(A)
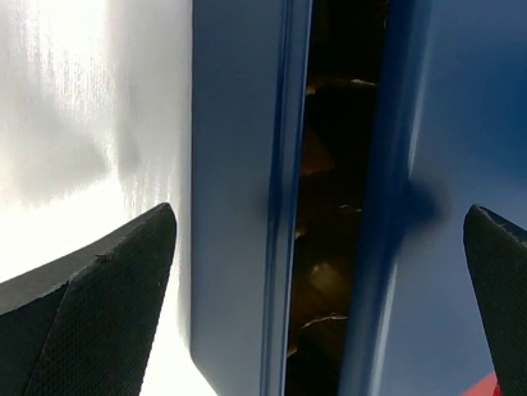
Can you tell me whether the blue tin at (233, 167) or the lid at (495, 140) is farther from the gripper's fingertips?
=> lid
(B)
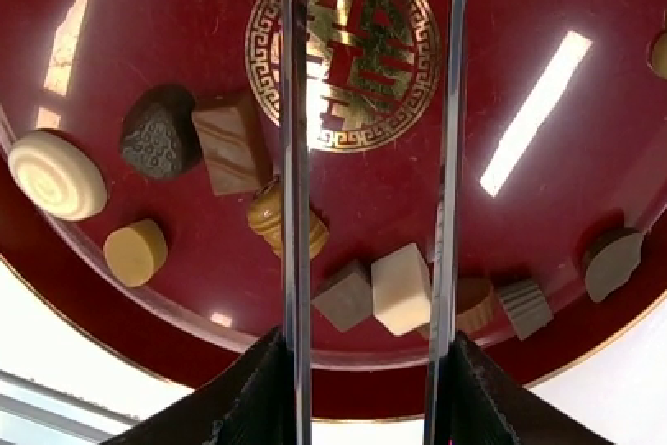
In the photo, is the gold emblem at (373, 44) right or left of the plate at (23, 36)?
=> right
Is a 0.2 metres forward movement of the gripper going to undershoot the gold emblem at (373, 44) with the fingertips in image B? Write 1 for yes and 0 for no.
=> 0
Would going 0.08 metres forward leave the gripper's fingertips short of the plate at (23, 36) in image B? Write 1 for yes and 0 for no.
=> 1
